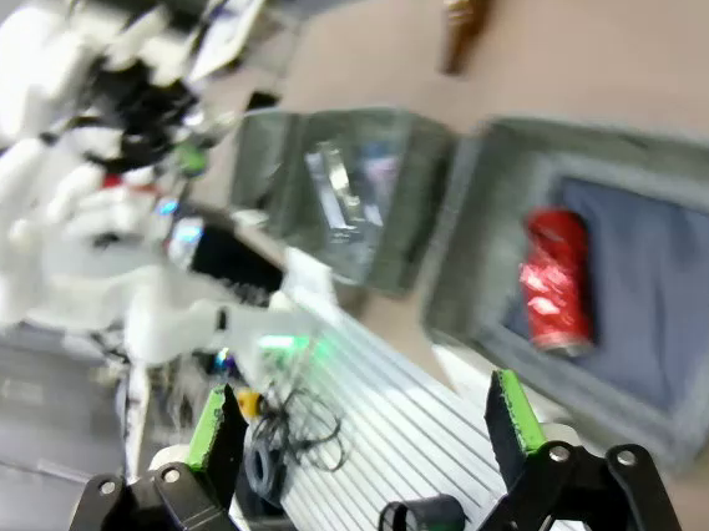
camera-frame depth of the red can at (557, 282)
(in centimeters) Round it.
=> 35 cm.
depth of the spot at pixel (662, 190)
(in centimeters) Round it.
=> 31 cm.
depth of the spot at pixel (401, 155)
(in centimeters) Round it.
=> 50 cm.
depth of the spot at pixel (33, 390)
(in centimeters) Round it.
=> 356 cm.
